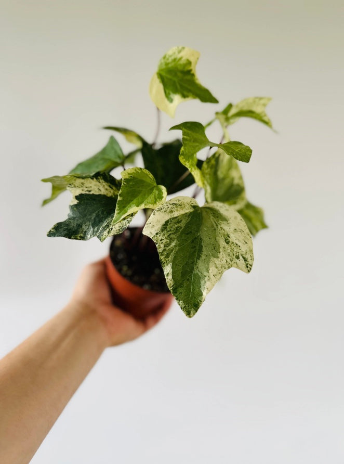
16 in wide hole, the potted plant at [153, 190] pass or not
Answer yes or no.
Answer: yes
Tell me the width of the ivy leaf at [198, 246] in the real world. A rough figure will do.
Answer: 3 in
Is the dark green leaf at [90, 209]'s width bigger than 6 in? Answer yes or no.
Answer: no
